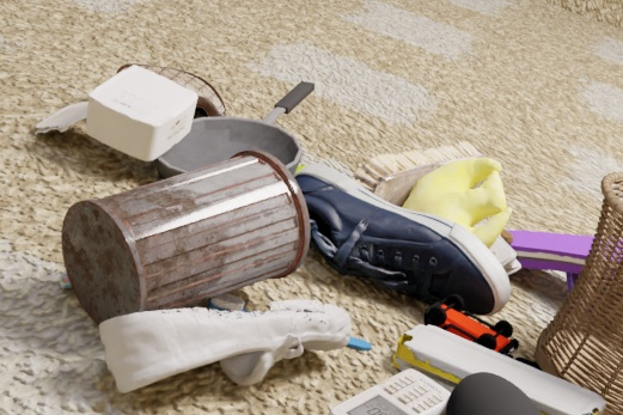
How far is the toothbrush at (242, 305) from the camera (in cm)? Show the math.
Edge pixels: (211, 298), (372, 344)
Real size across the line of sight: about 16.5 cm
Apparent size = sqrt((372 - 211)^2 + (344 - 298)^2) = 167 px
Focal length: about 1100 px
Depth = focal length * real size / apparent size = 1100 * 16.5 / 167 = 108.7 cm
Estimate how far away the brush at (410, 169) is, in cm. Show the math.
Edge pixels: (375, 194), (465, 141)
Real size across the line of sight: about 13.5 cm
Apparent size = sqrt((465 - 375)^2 + (194 - 141)^2) = 104 px
Depth = focal length * real size / apparent size = 1100 * 13.5 / 104 = 142.8 cm
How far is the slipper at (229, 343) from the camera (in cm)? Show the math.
Edge pixels: (104, 351), (351, 334)
Real size across the line of sight: about 21.8 cm
Apparent size = sqrt((351 - 104)^2 + (351 - 334)^2) = 248 px
Depth = focal length * real size / apparent size = 1100 * 21.8 / 248 = 96.7 cm
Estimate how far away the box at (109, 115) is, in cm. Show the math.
Edge pixels: (37, 130), (196, 95)
Real size across the line of sight: about 19.1 cm
Apparent size = sqrt((196 - 37)^2 + (130 - 95)^2) = 163 px
Depth = focal length * real size / apparent size = 1100 * 19.1 / 163 = 128.9 cm
